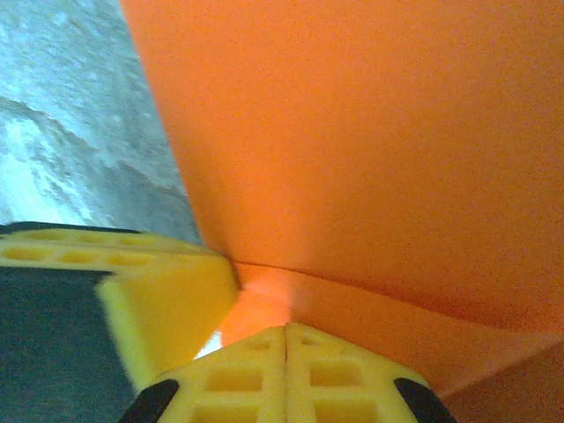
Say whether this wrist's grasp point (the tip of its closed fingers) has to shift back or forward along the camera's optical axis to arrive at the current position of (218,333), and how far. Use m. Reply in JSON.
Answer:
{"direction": "forward", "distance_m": 0.036}

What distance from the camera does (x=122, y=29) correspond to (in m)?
0.101

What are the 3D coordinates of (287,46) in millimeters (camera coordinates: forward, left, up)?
(65, -1, 32)

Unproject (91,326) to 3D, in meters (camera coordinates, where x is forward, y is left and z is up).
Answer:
(0.073, 0.041, -0.024)

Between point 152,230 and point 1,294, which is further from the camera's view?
point 152,230

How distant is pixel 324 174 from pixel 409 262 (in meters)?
0.023

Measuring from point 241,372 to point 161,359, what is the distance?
2.2 centimetres

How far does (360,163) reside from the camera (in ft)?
0.207

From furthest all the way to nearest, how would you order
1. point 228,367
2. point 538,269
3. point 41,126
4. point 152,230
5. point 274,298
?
point 41,126, point 152,230, point 274,298, point 228,367, point 538,269

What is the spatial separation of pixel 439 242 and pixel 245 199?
0.161 feet

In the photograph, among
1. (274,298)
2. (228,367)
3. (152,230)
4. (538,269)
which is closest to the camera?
(538,269)

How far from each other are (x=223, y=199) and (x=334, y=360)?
51 millimetres

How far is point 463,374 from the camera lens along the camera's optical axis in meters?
0.059

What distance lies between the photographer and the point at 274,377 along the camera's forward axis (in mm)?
64

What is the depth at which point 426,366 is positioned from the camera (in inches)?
2.49

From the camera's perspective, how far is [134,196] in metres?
0.137

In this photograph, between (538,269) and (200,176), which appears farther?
(200,176)

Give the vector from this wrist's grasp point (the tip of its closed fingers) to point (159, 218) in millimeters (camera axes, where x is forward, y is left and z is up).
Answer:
(35, 47, 33)

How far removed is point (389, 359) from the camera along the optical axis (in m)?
0.070

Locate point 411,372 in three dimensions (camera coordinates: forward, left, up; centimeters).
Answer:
(6.5, -2.4, -3.1)

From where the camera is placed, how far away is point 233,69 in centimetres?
7.7

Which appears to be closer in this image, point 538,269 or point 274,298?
point 538,269

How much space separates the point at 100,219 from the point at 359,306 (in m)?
0.152

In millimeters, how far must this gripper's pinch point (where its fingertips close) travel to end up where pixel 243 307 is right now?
19

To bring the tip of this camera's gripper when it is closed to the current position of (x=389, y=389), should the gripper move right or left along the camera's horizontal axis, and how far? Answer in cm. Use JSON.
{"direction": "right", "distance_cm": 1.8}

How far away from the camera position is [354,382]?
0.070 meters

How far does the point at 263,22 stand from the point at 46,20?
0.386 feet
